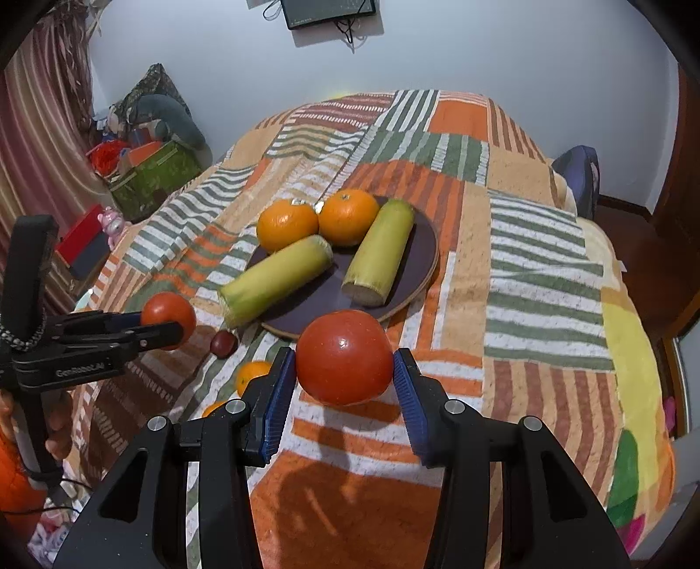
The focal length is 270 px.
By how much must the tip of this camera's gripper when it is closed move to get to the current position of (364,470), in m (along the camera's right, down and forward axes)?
(0.012, 0.067, 0.002)

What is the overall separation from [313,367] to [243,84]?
4.959ft

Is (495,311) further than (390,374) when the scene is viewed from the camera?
Yes

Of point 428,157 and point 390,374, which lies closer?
point 390,374

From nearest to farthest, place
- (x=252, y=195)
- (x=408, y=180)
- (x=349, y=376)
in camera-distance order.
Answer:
1. (x=349, y=376)
2. (x=408, y=180)
3. (x=252, y=195)

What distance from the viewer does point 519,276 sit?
191 millimetres

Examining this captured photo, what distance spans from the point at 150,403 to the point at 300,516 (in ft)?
0.538

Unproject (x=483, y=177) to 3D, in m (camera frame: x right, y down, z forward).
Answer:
(0.209, -0.167, 0.338)

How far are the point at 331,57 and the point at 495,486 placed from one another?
1.415 metres

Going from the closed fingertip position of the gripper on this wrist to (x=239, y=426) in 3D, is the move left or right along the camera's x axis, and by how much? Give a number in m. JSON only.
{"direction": "left", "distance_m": 0.032}

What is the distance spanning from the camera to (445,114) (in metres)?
0.434

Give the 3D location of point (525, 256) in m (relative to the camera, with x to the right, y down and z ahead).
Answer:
(0.175, -0.033, 0.215)

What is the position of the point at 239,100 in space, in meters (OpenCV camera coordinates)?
(-0.542, -1.009, 1.103)

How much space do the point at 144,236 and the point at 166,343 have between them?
292 mm

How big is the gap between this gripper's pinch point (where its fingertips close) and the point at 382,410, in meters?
0.048

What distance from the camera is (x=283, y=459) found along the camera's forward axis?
0.476ft

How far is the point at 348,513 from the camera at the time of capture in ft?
0.368

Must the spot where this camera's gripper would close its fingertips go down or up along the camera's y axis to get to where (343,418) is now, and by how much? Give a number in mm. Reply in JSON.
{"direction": "down", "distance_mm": 42}

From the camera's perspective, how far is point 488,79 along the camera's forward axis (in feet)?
2.633

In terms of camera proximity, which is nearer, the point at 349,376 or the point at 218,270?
the point at 349,376

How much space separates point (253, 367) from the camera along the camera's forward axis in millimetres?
174

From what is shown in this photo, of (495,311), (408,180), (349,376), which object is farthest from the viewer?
(408,180)

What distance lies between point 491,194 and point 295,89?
120.5 cm

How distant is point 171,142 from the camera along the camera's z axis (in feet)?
3.829

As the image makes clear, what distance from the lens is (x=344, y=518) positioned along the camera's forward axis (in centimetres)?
11.0

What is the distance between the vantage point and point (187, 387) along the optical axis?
19.0 centimetres

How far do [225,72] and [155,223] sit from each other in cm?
122.7
